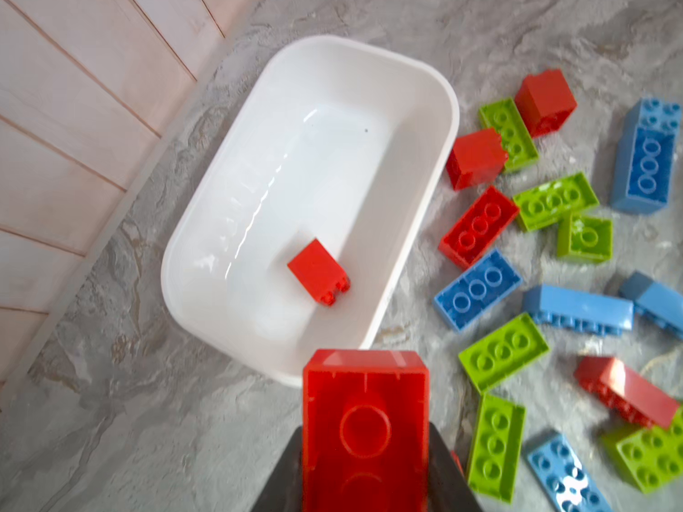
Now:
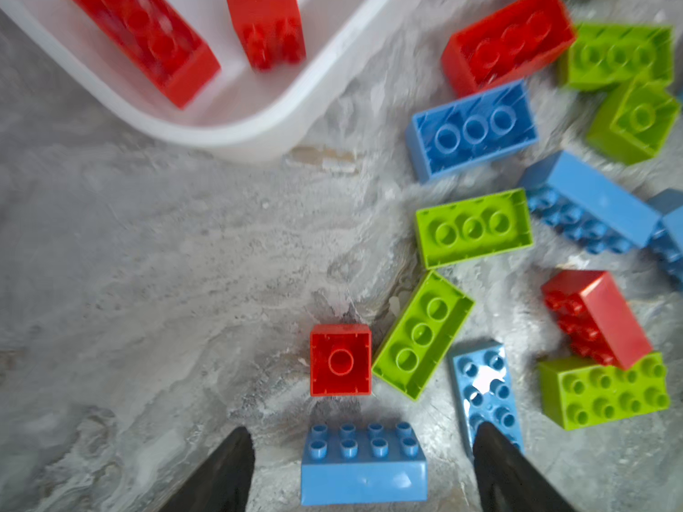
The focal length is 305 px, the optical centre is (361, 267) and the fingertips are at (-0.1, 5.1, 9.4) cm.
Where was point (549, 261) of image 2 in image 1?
[571, 350]
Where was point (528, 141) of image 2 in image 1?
[515, 283]
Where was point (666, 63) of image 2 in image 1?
[590, 192]
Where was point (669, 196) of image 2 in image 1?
[636, 280]
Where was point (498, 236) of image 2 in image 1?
[523, 350]
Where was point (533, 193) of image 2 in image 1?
[535, 315]
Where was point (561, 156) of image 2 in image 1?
[542, 288]
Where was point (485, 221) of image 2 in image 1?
[509, 343]
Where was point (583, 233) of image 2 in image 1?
[584, 329]
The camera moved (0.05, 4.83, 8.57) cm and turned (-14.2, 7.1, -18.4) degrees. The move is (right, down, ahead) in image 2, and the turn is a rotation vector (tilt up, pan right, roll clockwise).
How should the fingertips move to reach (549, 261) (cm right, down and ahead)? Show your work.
Same point in image 1: (571, 350)
Lens distortion: small
With the camera's turn undone = (571, 350) rotated by (14.2, -7.1, 18.4) degrees = (490, 319)
Shift in x = 490 - 549 = -59 px
Pixels from centre = 490 - 361 = 129 px
Depth = (focal length * move right - pixels from centre * move ahead) / shift = (305 * 0.05 - 129 * 8.57) / (-59) = (15.25 - 1105.53) / (-59) = -1090.28 / (-59) = 18.5 cm
Right of the camera = (x - centre x) * depth / focal length = (549 - 361) * 18.5 / 305 = 11.4 cm
Down from the camera = (y - centre y) * depth / focal length = (261 - 267) * 18.5 / 305 = -0.4 cm
From the fingertips = (right, down, depth) - fingertips = (11.4, -0.4, 18.5) - (-0.1, 5.1, 9.4) = (11.5, -5.5, 9.1) cm
Would closing now pinch that exact spot? no
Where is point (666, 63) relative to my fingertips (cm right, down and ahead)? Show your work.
Same point in image 1: (590, 192)
Lens distortion: small
With the camera's turn undone = (590, 192) rotated by (14.2, -7.1, 18.4) degrees = (571, 189)
Shift in y = 189 - 63 = 126 px
Pixels from centre = 189 - 267 = -78 px
Depth = (focal length * move down - pixels from centre * move ahead) / shift = (305 * 4.83 - (-78) * 8.57) / 126 = (1473.15 - (-668.46)) / 126 = 2141.61 / 126 = 17.0 cm
Right of the camera: about 17.0 cm
Down from the camera: about -10.7 cm
From the fingertips = (right, down, depth) - fingertips = (17.0, -10.7, 17.0) - (-0.1, 5.1, 9.4) = (17.1, -15.8, 7.6) cm
Would closing now pinch that exact spot? no
